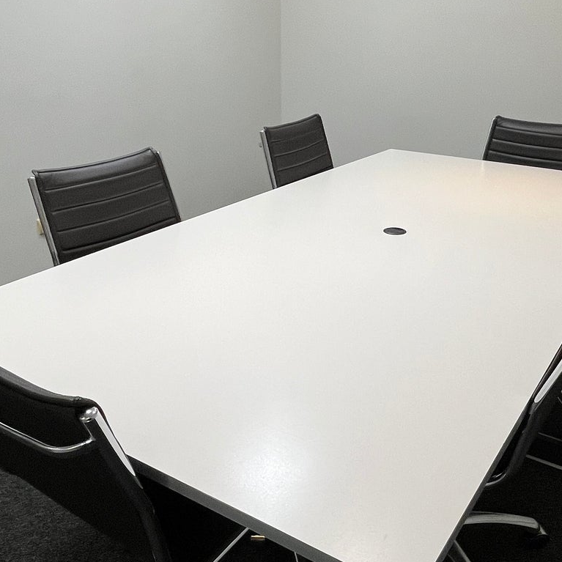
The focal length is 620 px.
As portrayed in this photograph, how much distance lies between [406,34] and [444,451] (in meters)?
3.47

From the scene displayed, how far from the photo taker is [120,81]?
134 inches

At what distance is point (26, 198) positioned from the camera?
3.08 m

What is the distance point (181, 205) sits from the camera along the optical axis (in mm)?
3946

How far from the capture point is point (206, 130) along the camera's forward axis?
402 cm

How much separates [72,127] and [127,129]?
1.14ft

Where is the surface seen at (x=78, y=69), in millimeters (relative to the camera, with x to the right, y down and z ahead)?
(-971, -1007, 3202)

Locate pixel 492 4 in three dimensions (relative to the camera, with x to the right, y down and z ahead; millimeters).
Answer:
(1179, -1522, 3563)

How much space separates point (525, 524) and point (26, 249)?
102 inches

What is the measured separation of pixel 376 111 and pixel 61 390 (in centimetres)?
347

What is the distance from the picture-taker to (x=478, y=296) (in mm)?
1474

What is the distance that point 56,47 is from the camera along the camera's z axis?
3.08m

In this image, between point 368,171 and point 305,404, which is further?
point 368,171

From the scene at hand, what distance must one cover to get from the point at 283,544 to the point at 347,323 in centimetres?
63

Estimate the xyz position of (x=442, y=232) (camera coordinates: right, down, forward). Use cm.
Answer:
(51, -15, 195)

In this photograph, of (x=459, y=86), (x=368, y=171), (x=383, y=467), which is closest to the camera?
(x=383, y=467)

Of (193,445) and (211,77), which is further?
(211,77)

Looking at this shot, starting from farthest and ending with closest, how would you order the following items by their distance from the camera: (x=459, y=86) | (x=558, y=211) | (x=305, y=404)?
(x=459, y=86), (x=558, y=211), (x=305, y=404)

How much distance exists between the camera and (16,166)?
3033 mm

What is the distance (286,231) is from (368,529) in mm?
1268

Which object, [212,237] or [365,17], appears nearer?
[212,237]

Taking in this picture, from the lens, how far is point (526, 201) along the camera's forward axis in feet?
7.51

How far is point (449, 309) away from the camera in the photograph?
55.5 inches
